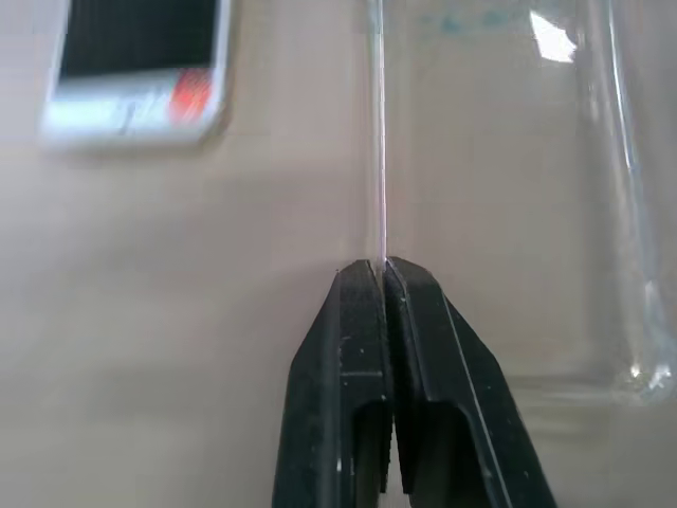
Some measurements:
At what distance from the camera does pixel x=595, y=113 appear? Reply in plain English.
Somewhere near 4.2 inches.

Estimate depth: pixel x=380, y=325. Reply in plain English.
About 2.7 inches from the camera.

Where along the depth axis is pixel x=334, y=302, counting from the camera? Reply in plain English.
The camera is 3.1 inches from pixel x=334, y=302.

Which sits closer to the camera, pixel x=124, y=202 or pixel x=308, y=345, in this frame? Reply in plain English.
That's pixel x=308, y=345.

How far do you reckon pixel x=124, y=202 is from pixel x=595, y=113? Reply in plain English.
The distance is about 5.1 inches.

